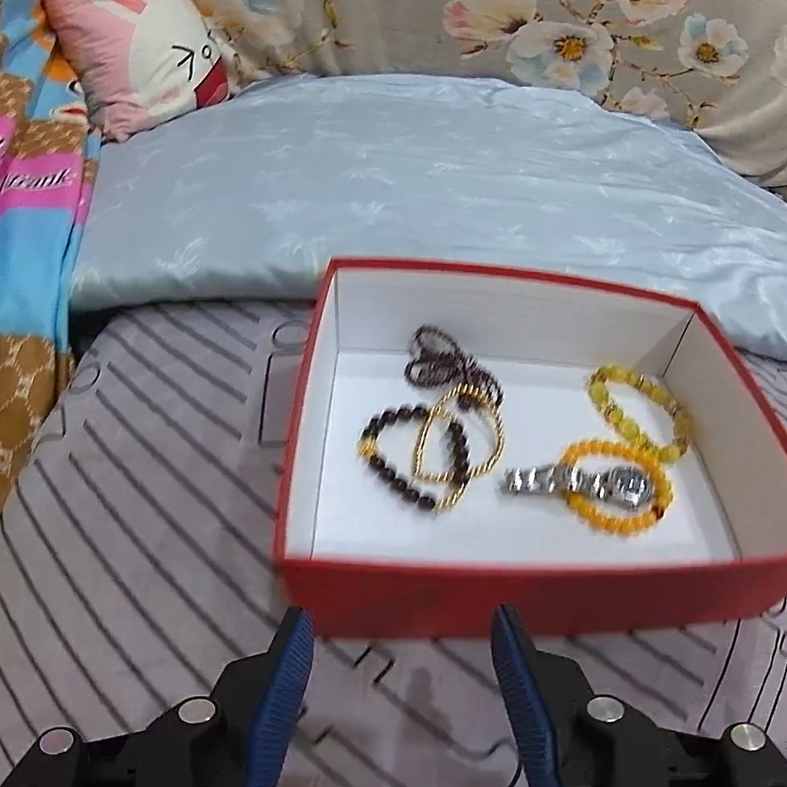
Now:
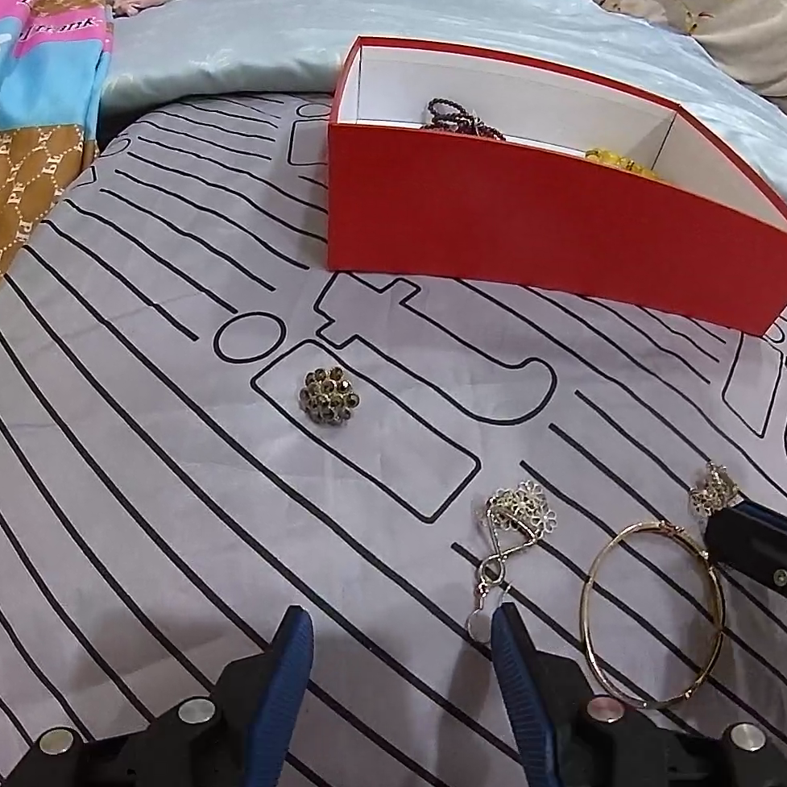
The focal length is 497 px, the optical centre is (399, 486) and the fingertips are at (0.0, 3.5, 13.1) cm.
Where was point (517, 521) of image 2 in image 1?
out of view
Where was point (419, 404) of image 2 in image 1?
out of view
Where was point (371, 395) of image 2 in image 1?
out of view
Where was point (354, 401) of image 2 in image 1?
out of view
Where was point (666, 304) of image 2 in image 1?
[657, 625]
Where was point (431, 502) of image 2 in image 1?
out of view
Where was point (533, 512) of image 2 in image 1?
out of view
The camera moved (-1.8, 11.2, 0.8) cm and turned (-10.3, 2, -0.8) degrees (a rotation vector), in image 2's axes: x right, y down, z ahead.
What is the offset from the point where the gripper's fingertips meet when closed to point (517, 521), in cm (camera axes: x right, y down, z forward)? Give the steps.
Same point in image 1: out of view, so can't triangulate
Estimated depth ≈ 14.6 cm
Right of the camera = (x − centre x) × depth ÷ focal length = (517 − 399) × 14.6 ÷ 497 = 3.5 cm
Down from the camera = (y − centre y) × depth ÷ focal length = (521 − 486) × 14.6 ÷ 497 = 1.0 cm
From the fingertips = (right, down, depth) − fingertips = (3.5, 1.0, 14.6) − (0.0, 3.5, 13.1) = (3.5, -2.5, 1.5) cm
Is that point where the fingertips would close? no
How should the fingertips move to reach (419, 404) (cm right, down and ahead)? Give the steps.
Same point in image 1: out of view, so can't triangulate
Estimated depth ≈ 16.1 cm
Right of the camera = (x − centre x) × depth ÷ focal length = (419 − 399) × 16.1 ÷ 497 = 0.6 cm
Down from the camera = (y − centre y) × depth ÷ focal length = (404 − 486) × 16.1 ÷ 497 = -2.7 cm
From the fingertips = (right, down, depth) − fingertips = (0.6, -2.7, 16.1) − (0.0, 3.5, 13.1) = (0.6, -6.2, 3.0) cm
Is that point where the fingertips would close? no
